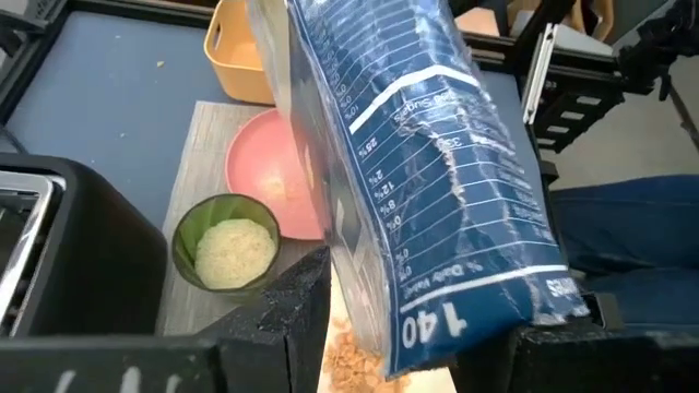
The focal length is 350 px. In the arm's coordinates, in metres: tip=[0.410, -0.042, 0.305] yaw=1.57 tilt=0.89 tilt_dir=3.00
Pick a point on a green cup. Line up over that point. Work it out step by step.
Green cup: pixel (226, 206)
Going straight down, the gripper lands at: (385, 261)
Gap right in the picture ≈ -0.096 m
Gap up in the picture ≈ 0.121 m
Picture right, in the arm's axes = (cos(yaw), sin(yaw)) = (cos(1.57), sin(1.57)) = (0.001, 1.000)
Picture up, in the arm's axes = (-sin(yaw), cos(yaw)) = (-1.000, 0.001)
Move = gap right · picture right + gap up · picture up = -0.096 · (0.001, 1.000) + 0.121 · (-1.000, 0.001) = (-0.121, -0.096) m
Target = tip + move = (0.410, -0.042) + (-0.121, -0.096) = (0.289, -0.138) m
Distance to move = √((-0.121)² + (-0.096)²) = 0.154 m
Lined up to begin with (within 0.02 m)? 0.154 ≥ 0.02, so no
